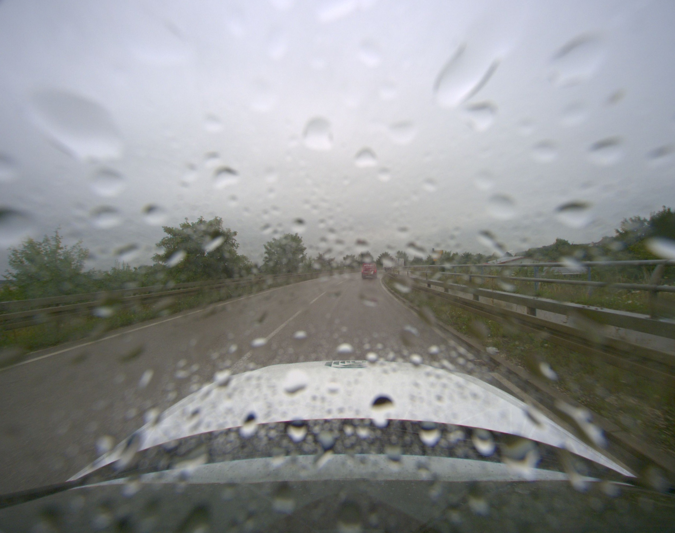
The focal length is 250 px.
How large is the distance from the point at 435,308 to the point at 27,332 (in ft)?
31.5

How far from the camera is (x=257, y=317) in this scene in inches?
304

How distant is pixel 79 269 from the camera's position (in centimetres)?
940

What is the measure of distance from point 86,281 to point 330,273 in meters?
31.0

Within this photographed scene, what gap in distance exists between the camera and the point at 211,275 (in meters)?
18.5

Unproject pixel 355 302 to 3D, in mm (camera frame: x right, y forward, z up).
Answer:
(551, 10698, -1564)

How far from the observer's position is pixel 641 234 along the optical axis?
25.5 m

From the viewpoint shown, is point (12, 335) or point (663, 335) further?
point (12, 335)

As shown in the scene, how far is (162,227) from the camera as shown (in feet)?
52.5

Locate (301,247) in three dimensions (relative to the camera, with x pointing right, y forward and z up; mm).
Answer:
(-5316, 33255, 2216)

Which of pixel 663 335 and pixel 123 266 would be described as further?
pixel 123 266

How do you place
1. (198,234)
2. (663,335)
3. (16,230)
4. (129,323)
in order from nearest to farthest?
1. (663,335)
2. (129,323)
3. (16,230)
4. (198,234)

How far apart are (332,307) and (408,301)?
3217 mm

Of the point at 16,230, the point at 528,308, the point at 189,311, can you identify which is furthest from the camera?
the point at 16,230

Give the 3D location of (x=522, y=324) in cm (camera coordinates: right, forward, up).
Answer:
(296, 415, -97)

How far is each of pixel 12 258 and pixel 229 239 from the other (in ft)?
32.1

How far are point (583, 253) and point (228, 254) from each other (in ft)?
332

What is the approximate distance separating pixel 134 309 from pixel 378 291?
11.7 meters

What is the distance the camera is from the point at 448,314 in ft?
23.1

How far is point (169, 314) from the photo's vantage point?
8.22 meters

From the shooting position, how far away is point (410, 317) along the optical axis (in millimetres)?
7493

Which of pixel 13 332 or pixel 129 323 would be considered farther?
pixel 129 323

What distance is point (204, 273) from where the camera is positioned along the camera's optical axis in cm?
1772
